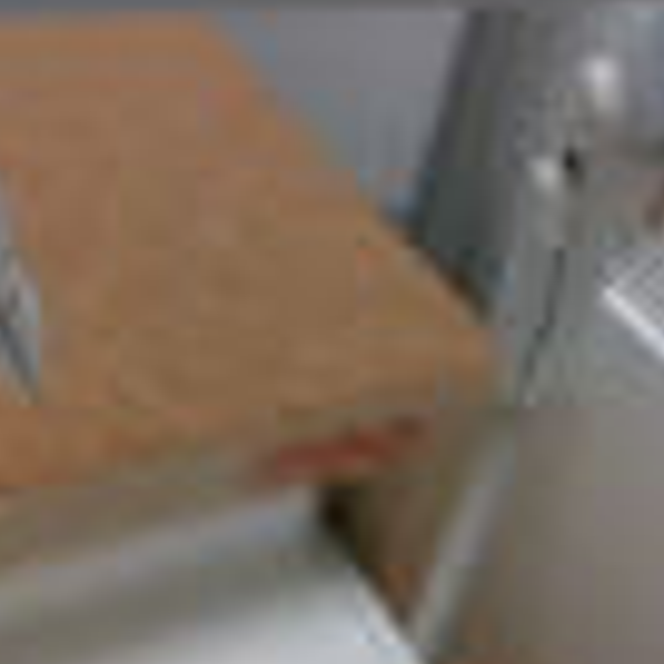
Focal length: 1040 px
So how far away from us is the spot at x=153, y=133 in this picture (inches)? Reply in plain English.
The photo places the spot at x=153, y=133 at a depth of 20.4 inches.
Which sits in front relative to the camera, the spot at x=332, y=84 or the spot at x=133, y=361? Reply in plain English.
Looking at the spot at x=332, y=84 and the spot at x=133, y=361, what sits nearer the lens is the spot at x=133, y=361.
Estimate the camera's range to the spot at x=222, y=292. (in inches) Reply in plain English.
The estimated depth of the spot at x=222, y=292 from the camera is 16.9 inches.
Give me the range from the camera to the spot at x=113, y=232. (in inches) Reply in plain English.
From where the picture was taken, the spot at x=113, y=232 is about 17.6 inches away.
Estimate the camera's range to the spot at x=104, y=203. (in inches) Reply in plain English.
As far as I can tell, the spot at x=104, y=203 is 18.2 inches from the camera.
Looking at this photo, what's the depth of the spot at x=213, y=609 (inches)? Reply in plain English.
Measured from the camera, the spot at x=213, y=609 is 17.3 inches away.
